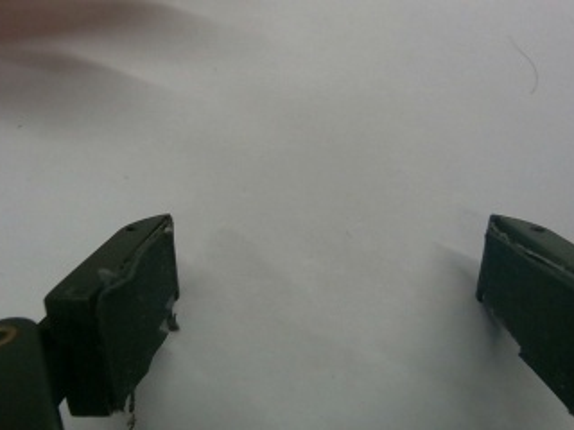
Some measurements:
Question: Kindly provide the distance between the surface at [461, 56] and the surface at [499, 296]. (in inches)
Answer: 4.2

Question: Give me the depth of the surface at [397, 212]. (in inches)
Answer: 4.7

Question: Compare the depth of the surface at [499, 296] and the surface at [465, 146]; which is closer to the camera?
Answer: surface at [499, 296]

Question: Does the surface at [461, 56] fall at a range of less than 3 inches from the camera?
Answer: no

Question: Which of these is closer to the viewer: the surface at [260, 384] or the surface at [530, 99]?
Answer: surface at [260, 384]

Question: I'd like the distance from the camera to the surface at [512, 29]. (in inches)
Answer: 6.2

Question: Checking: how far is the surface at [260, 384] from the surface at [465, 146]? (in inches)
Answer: 3.9

